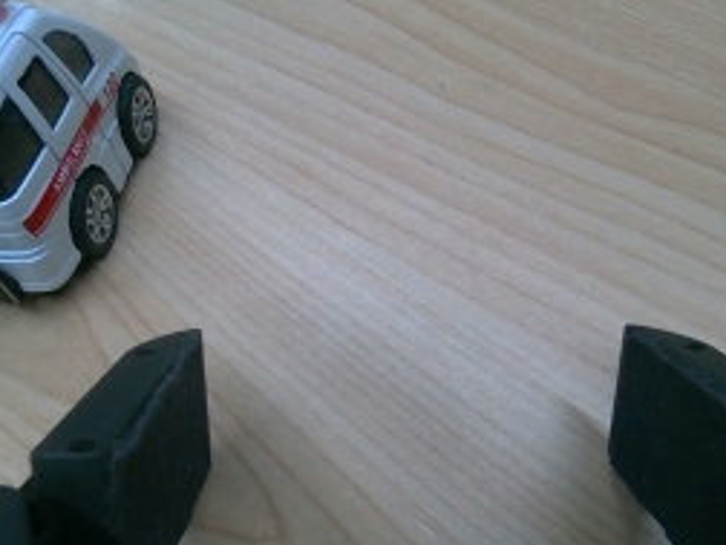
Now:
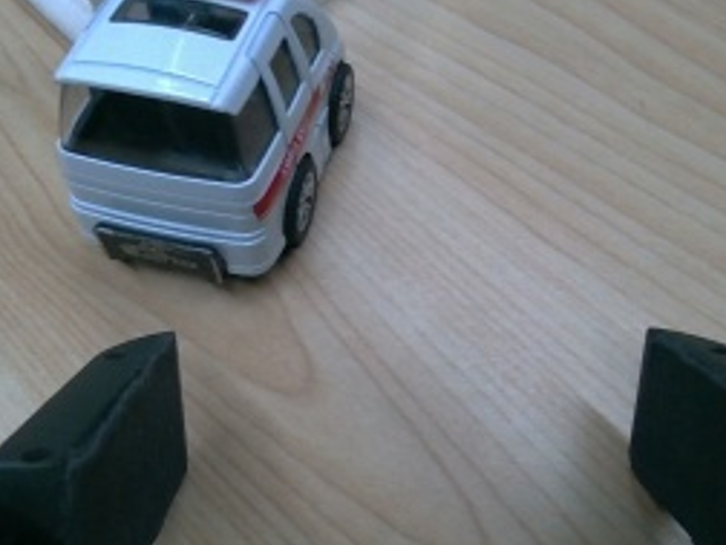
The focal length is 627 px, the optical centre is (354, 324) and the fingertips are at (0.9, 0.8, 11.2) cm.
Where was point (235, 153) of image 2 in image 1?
out of view
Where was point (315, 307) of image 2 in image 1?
[117, 316]
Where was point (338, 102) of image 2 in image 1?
[131, 114]
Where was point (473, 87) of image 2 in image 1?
[280, 87]
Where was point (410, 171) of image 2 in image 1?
[216, 175]
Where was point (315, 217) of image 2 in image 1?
[119, 229]
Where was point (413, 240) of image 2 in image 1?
[216, 241]
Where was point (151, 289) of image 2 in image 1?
out of view
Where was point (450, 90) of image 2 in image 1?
[257, 92]
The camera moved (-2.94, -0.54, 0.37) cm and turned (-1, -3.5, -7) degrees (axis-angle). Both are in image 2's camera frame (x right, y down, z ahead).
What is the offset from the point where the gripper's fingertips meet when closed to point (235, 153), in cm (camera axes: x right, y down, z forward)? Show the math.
Match in image 1: out of view, so can't triangulate
Estimated depth ≈ 10.0 cm
Right of the camera = (x − centre x) × depth ÷ focal length = (235 − 354) × 10.0 ÷ 627 = -1.9 cm
Down from the camera = (y − centre y) × depth ÷ focal length = (153 − 324) × 10.0 ÷ 627 = -2.7 cm
Offset = (right, down, depth) − fingertips = (-1.9, -2.7, 10.0) − (0.9, 0.8, 11.2) = (-2.8, -3.5, -1.2) cm
Would closing now pinch that exact spot? no
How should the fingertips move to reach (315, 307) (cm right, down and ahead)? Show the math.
Match in image 1: (117, 316)
Lens distortion: small
Corrected for the turn = (117, 316) rotated by (1, 3.5, 7) degrees = (163, 279)
Disparity in x = 163 − 315 = -152 px
Pixels from centre = 163 − 354 = -191 px
Depth = (focal length × move right − pixels from centre × move ahead) ÷ disparity = (627 × (-2.94) − (-191) × 0.37) ÷ (-152) = (-1843.38 − (-70.67)) ÷ (-152) = -1772.71 ÷ (-152) = 11.7 cm
Right of the camera = (x − centre x) × depth ÷ focal length = (315 − 354) × 11.7 ÷ 627 = -0.7 cm
Down from the camera = (y − centre y) × depth ÷ focal length = (307 − 324) × 11.7 ÷ 627 = -0.3 cm
Offset = (right, down, depth) − fingertips = (-0.7, -0.3, 11.7) − (0.9, 0.8, 11.2) = (-1.6, -1.1, 0.5) cm
Would closing now pinch that exact spot? maybe
